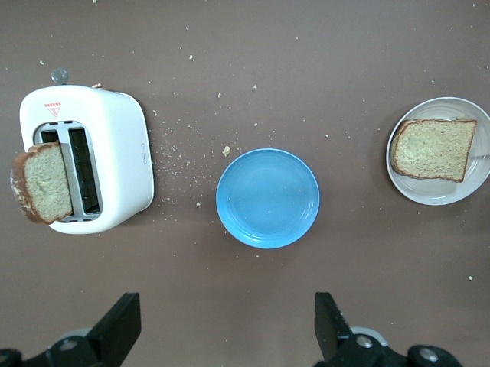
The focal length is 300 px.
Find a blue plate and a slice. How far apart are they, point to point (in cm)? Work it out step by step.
Blue plate: pixel (268, 193), depth ≈ 58.6 cm
Slice: pixel (38, 175), depth ≈ 38.9 cm
Gap in the image plane ≈ 31.8 cm
Depth gap = 58.6 - 38.9 = 19.7 cm
Total distance = √(gap in the image plane² + depth gap²) = √(31.8² + 19.7²) = 37.4 cm
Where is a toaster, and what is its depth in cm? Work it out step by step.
Location: (97, 125)
Opposite edges: (75, 85), (102, 231)
Apparent span = √((102 - 75)² + (231 - 85)²) = 148 px
Actual span ≈ 21.4 cm
Depth = focal length · actual span / apparent span = 300 · 21.4 / 148 = 43.4 cm
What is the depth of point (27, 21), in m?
0.55
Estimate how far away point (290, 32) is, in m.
0.53
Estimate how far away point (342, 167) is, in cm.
57.4
